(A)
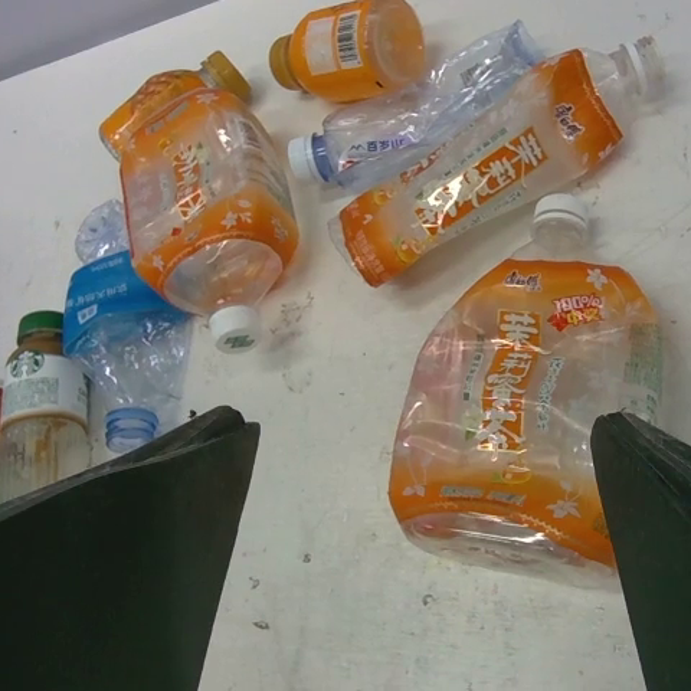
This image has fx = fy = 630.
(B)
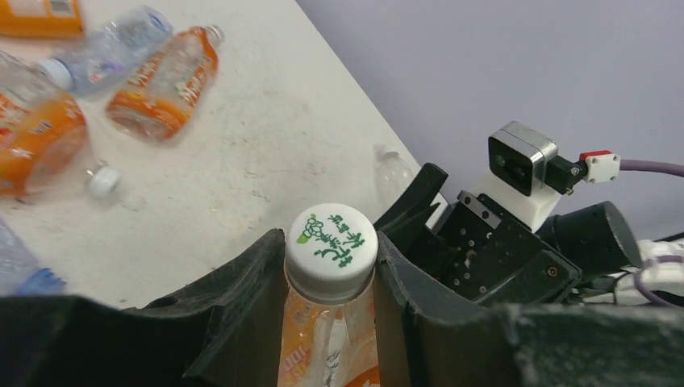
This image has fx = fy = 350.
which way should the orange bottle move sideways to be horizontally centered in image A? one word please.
Right
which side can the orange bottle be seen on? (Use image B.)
Left
